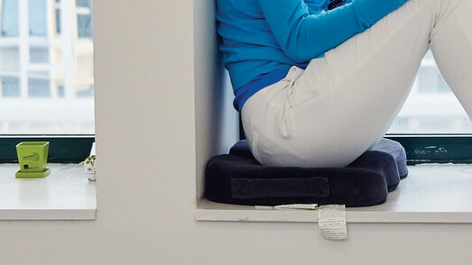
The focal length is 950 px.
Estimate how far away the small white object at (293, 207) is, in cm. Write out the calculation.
Opposite edges: (273, 206), (317, 207)
Actual size ≈ 7.4 cm
Size in pixels = √((317 - 273)² + (207 - 206)²) = 44 px
Depth = focal length × actual size / size in pixels = 950 × 7.4 / 44 = 159.8 cm
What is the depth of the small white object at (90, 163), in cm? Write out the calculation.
Opposite edges: (94, 140), (93, 181)
Actual size ≈ 8.3 cm
Size in pixels = √((94 - 93)² + (181 - 140)²) = 41 px
Depth = focal length × actual size / size in pixels = 950 × 8.3 / 41 = 192.3 cm
